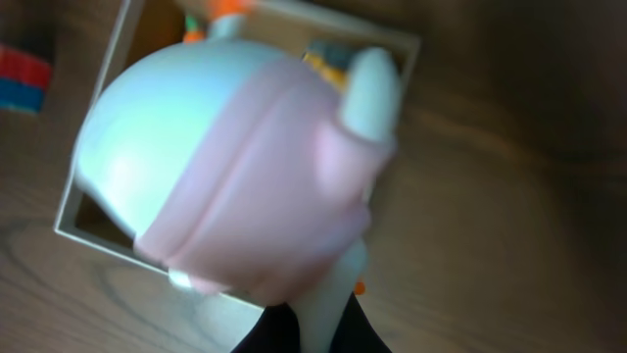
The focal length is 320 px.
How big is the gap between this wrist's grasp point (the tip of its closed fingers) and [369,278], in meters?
0.216

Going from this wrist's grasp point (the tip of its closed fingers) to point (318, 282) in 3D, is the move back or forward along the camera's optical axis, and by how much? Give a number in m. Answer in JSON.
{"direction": "back", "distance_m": 0.027}

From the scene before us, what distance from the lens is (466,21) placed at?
28.8cm

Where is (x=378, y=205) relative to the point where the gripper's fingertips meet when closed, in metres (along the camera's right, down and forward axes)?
(0.063, -0.007, 0.199)

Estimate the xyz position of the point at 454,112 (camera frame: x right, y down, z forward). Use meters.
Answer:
(0.131, -0.057, 0.289)

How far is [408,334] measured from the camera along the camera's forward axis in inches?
11.46

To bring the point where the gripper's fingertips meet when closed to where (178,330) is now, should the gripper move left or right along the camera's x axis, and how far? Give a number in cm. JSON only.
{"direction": "left", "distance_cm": 12.8}

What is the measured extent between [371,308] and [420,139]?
16.2 centimetres

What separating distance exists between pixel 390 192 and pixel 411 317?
116 millimetres

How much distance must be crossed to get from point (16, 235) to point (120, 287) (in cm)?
12.2

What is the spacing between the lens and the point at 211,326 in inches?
12.03

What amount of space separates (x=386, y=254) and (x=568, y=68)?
0.765 ft

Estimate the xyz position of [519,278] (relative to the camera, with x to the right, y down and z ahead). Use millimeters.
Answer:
(188, 94, 284)

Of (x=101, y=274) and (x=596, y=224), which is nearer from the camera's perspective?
(x=596, y=224)

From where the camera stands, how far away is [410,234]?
0.291m

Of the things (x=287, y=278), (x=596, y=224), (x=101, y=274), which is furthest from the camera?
(x=101, y=274)

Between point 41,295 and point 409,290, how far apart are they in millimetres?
365

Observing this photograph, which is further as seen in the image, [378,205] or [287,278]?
[378,205]

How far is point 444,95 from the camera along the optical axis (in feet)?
0.950

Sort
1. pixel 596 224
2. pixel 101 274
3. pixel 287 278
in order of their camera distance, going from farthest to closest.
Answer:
pixel 101 274 > pixel 596 224 > pixel 287 278

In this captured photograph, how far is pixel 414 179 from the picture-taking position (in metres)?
0.291

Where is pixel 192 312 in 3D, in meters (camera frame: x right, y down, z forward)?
(-0.115, 0.133, 0.307)

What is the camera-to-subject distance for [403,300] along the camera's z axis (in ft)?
0.957

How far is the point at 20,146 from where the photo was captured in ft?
1.051

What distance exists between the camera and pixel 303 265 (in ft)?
0.219

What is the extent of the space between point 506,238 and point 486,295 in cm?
5.5

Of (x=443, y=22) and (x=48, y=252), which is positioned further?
(x=48, y=252)
